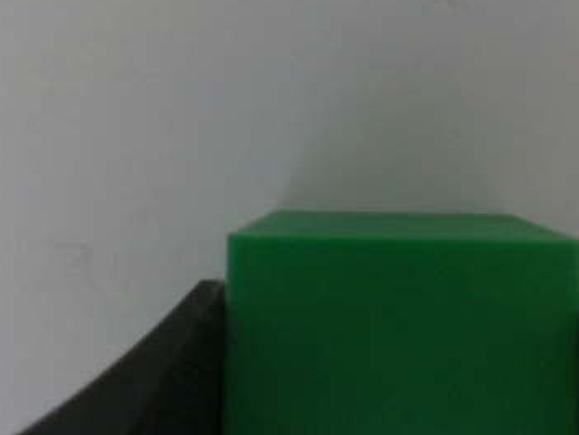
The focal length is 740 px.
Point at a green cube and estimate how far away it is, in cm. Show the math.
Position in the image: (401, 314)
Endpoints: (227, 324), (578, 324)
Apparent size = 578 - 227 = 351 px
Actual size ≈ 5.1 cm
Distance = focal length · actual size / apparent size = 740 · 5.1 / 351 = 10.8 cm
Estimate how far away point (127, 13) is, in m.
0.158
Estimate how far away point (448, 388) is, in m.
0.109
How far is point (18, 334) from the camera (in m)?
0.157
